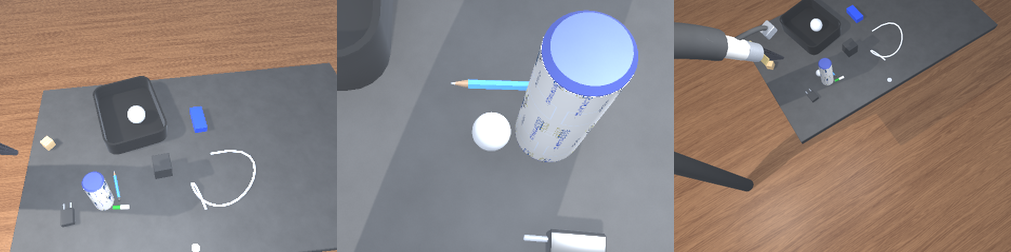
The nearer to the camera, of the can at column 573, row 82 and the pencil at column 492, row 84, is the can.
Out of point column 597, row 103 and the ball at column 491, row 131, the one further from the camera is the ball at column 491, row 131.
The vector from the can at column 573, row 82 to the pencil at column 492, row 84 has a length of 143mm.
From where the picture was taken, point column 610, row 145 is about 383mm away.
